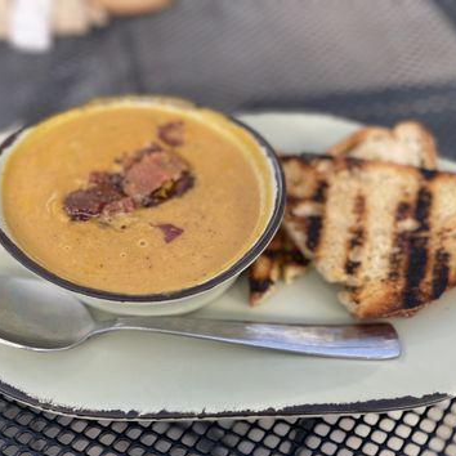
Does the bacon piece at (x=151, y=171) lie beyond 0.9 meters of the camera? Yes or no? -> no
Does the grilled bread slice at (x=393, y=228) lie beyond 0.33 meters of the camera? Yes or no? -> yes
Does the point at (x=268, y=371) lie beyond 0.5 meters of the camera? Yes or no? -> no
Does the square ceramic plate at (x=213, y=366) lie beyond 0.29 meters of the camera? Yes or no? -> yes
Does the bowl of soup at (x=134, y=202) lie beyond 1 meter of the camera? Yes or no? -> no
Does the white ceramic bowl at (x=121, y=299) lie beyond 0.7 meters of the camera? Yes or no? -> no
